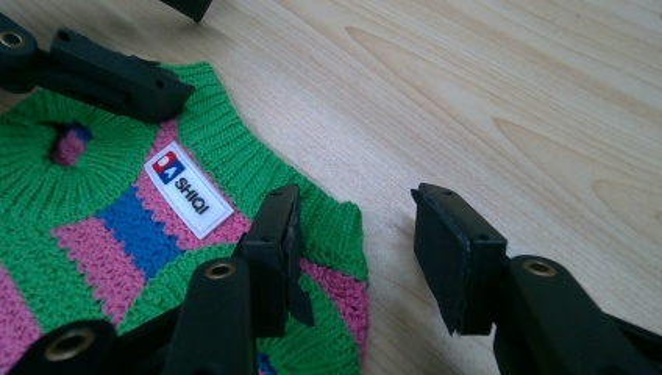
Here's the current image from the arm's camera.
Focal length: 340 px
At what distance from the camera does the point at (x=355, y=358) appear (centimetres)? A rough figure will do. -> 8
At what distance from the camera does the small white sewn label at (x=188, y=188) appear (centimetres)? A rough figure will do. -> 10
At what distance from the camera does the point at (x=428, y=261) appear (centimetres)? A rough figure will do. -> 8
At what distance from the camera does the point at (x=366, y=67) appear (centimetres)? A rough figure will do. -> 15
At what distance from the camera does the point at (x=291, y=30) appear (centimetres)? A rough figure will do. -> 16
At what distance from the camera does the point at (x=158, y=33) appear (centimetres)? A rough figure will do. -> 16
